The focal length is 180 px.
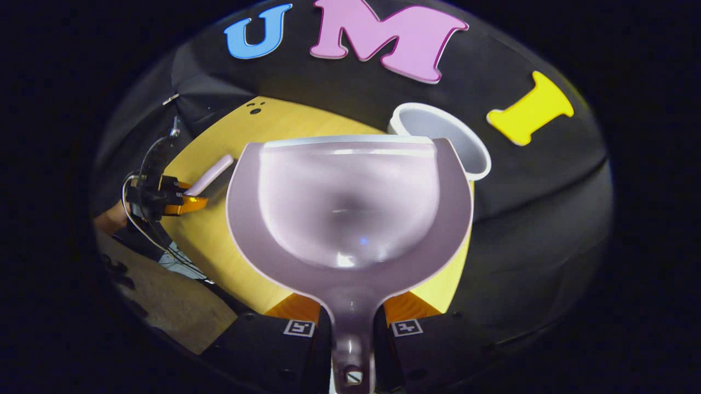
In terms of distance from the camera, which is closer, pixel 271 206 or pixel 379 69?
pixel 271 206

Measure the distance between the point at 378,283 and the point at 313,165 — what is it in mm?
131

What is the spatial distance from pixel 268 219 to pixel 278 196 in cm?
2.7

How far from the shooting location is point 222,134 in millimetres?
496

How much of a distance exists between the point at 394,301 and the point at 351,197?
0.108 meters

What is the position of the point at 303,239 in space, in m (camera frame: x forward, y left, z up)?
(0.153, 0.044, -0.040)

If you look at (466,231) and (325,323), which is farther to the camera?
(466,231)

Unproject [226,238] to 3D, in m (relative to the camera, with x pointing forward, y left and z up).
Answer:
(0.355, 0.320, -0.109)

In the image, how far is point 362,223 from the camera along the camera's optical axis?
6.24 inches

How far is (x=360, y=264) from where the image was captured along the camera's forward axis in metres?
0.145

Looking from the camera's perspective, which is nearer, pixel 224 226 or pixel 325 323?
pixel 325 323

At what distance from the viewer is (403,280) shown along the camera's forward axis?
0.360 ft

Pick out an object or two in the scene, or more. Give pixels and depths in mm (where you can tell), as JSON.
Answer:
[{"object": "desktop", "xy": [219, 245], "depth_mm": 343}, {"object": "garbage bin", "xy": [465, 152]}]

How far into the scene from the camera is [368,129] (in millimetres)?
610

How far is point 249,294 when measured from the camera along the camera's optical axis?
1.003 feet

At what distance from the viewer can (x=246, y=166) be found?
0.482ft

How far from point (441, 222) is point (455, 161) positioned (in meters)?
0.068

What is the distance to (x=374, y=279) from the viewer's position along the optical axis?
122 mm
